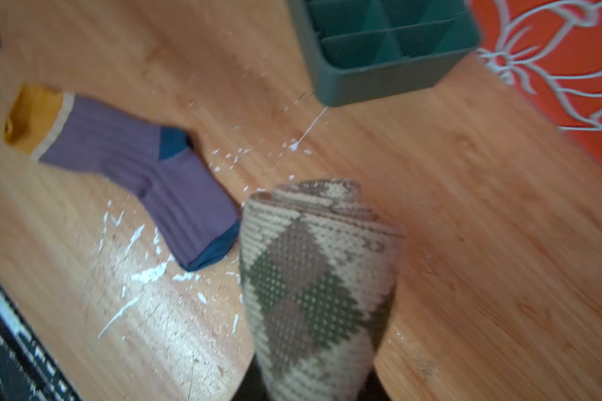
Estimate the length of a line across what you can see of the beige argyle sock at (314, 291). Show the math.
Real size ≈ 4.1 cm
Edge pixels: (242, 291), (394, 291)
Size in the image = 394 - 242 = 152 px
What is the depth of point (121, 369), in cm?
24.5
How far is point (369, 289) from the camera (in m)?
0.053
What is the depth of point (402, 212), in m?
0.327
